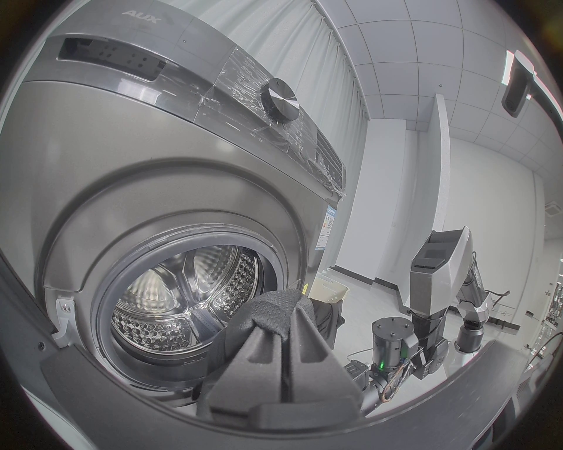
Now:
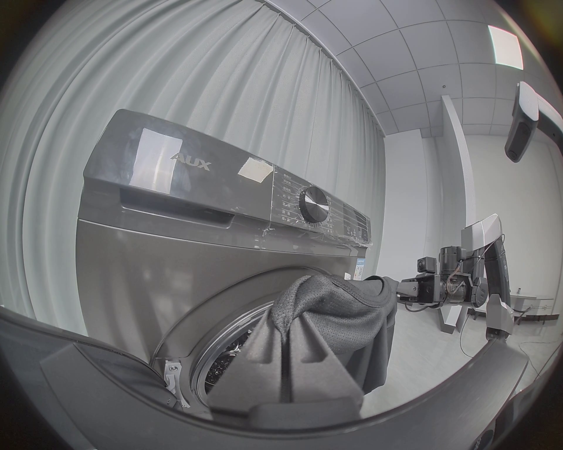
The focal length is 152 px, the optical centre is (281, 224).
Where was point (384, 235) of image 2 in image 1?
[352, 214]
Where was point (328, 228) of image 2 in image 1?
[296, 140]
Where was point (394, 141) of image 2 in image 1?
[377, 126]
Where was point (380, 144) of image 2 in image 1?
[363, 125]
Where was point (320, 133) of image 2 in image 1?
[304, 95]
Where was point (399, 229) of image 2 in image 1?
[368, 210]
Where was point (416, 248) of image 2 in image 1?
[382, 231]
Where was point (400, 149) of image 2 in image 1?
[382, 135]
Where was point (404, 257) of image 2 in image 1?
[369, 237]
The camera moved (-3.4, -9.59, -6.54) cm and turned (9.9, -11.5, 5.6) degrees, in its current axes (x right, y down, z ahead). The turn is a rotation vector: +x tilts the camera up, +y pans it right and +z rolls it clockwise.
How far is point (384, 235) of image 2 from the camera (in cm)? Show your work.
Same point in image 1: (352, 214)
Lens distortion: too large to triangulate
Depth ≈ 217.3 cm
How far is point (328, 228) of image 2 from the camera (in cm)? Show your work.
Same point in image 1: (296, 140)
Lens distortion: too large to triangulate
Depth ≈ 28.1 cm
